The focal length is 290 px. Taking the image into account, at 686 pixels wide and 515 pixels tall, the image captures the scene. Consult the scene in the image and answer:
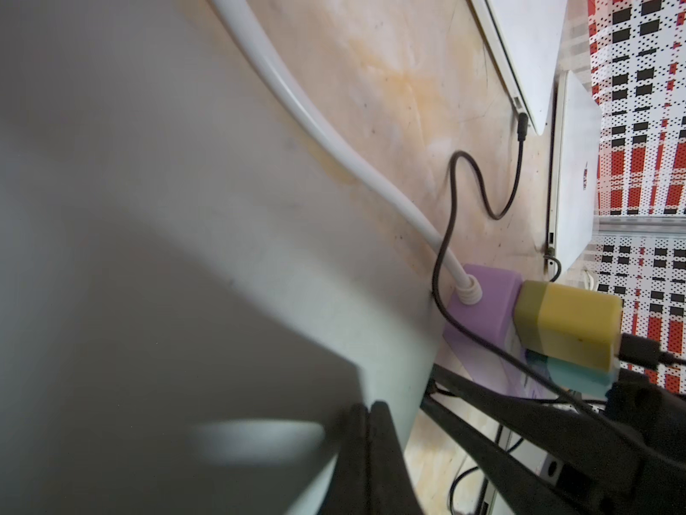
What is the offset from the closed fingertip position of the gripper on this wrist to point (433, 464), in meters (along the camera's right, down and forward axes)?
(0.048, 0.068, 0.078)

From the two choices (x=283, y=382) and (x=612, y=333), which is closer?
(x=283, y=382)

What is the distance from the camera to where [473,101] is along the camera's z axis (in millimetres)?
166

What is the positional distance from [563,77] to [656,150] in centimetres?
49.1

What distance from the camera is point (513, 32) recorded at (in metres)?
0.162

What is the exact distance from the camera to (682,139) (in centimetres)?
50.0

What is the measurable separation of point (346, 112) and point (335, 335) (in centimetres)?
7.1

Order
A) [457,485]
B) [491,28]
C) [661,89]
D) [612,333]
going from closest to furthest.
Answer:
[612,333] → [491,28] → [457,485] → [661,89]

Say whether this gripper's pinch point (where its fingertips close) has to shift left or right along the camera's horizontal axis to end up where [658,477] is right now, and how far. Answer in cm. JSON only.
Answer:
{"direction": "right", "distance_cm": 10.1}

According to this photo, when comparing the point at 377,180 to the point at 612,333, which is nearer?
the point at 377,180

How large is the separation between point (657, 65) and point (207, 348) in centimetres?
74.3

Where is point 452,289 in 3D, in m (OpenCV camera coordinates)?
(0.066, 0.018, 0.169)

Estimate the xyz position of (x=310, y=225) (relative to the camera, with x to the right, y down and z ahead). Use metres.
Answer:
(-0.008, -0.008, 0.078)

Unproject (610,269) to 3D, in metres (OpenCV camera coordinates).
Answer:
(0.699, 0.028, 0.698)

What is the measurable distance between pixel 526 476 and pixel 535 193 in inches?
9.81

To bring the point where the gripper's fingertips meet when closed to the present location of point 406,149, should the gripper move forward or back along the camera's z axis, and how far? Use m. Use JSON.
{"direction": "forward", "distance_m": 0.030}

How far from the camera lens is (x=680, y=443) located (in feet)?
0.307

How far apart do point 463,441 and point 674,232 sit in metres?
0.920

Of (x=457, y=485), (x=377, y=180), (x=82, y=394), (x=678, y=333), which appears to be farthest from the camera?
(x=678, y=333)

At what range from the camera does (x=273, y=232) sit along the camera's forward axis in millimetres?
71

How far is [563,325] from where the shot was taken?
139mm

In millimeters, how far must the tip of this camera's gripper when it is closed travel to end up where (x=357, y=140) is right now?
90

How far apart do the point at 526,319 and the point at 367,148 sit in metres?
0.123

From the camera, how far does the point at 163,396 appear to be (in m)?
0.059

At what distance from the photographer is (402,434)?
12.5 cm

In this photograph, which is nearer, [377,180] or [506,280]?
[377,180]

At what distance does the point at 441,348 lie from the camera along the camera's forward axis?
0.164 m
